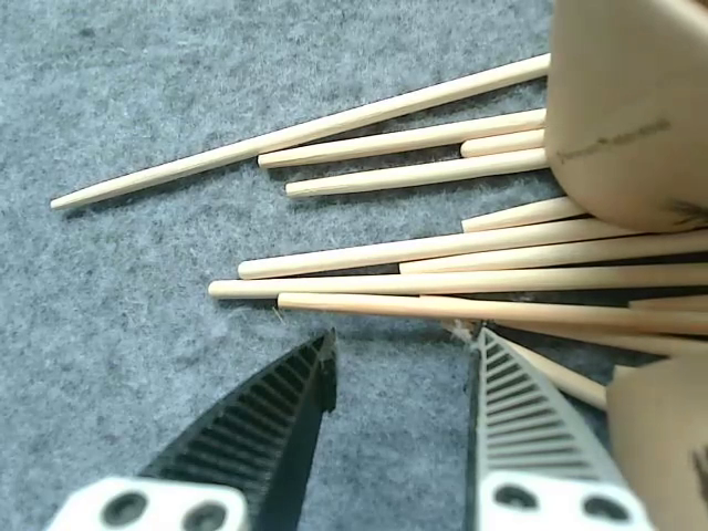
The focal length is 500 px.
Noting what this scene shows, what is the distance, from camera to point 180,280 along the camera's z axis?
0.16m

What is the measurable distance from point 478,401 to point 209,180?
0.11 meters

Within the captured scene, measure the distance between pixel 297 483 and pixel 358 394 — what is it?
4.6 cm

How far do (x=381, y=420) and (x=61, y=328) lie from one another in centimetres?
11.0

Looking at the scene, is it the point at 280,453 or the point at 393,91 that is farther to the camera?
the point at 393,91

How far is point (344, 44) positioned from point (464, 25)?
0.04m

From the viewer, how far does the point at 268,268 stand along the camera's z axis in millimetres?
148

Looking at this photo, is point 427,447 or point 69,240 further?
point 69,240

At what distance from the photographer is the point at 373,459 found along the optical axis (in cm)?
13.8

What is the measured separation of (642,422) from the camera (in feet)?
0.31

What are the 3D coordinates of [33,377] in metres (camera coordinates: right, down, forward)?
(-0.105, 0.038, 0.165)

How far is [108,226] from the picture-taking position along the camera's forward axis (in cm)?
16.7

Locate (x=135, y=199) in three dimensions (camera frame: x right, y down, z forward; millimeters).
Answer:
(-72, -21, 167)

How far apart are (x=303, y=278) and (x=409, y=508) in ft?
0.23

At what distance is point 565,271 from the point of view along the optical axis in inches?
5.06

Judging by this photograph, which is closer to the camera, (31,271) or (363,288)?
(363,288)

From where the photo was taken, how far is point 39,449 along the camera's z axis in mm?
161

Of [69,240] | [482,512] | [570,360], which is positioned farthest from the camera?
[69,240]

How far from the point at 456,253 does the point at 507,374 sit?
0.143 ft

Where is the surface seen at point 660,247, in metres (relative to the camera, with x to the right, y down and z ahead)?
(0.076, -0.004, 0.125)

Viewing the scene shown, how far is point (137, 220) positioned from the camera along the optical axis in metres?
0.17

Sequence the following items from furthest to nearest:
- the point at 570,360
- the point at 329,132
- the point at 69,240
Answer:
1. the point at 69,240
2. the point at 329,132
3. the point at 570,360

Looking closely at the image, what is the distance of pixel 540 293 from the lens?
0.436ft
